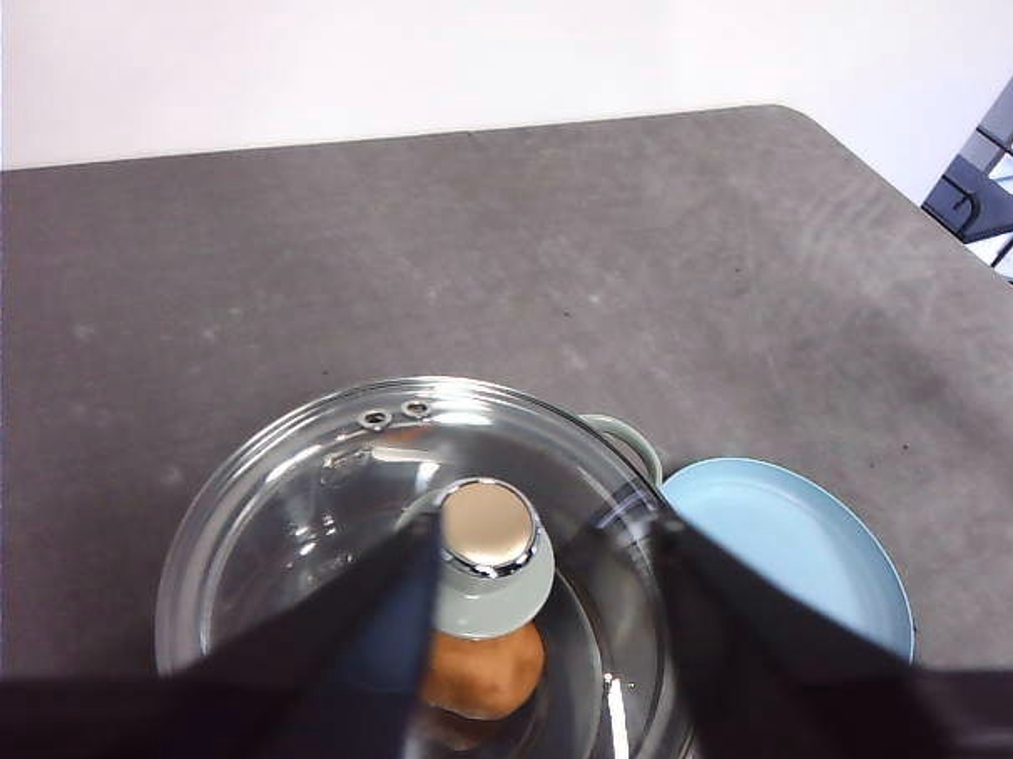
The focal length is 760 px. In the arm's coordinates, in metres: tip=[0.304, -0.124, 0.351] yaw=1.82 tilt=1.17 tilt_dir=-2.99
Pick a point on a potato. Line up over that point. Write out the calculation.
Potato: pixel (482, 671)
Where the gripper would land: below the picture
Gap right in the picture ~ 0.022 m
Gap up in the picture ~ 0.079 m
Picture right, in the arm's axes = (cos(yaw), sin(yaw)) = (cos(1.82), sin(1.82)) = (-0.247, 0.969)
Picture up, in the arm's axes = (-sin(yaw), cos(yaw)) = (-0.969, -0.247)
Move = gap right * picture right + gap up * picture up = 0.022 * (-0.247, 0.969) + 0.079 * (-0.969, -0.247) = (-0.082, 0.002) m
Goal = tip + move = (0.304, -0.124) + (-0.082, 0.002) = (0.222, -0.122) m
Distance to move = sqrt((-0.082)**2 + 0.002**2) = 0.082 m
Lined up to begin with (within 0.02 m)? 0.082 >= 0.02, so no
